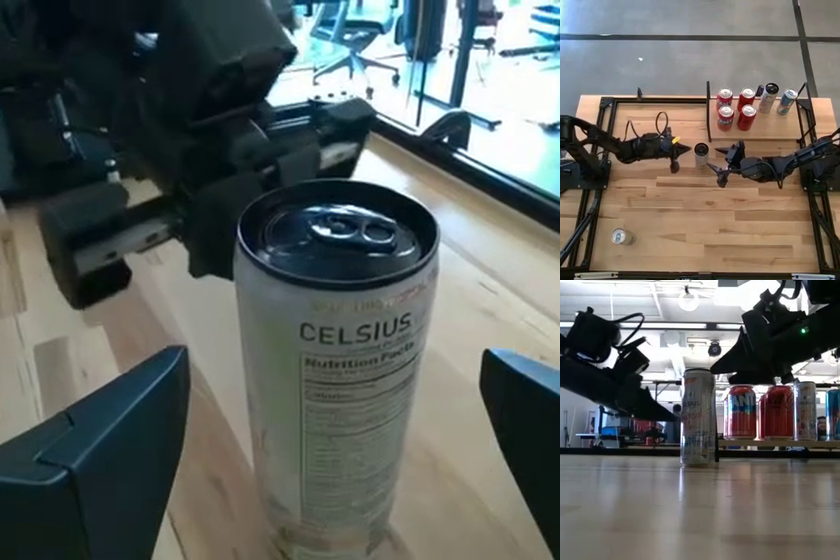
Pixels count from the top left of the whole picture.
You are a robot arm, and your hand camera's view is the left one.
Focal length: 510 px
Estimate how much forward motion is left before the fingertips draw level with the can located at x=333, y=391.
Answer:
about 0.027 metres
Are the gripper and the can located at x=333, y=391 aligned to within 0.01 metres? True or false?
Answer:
false
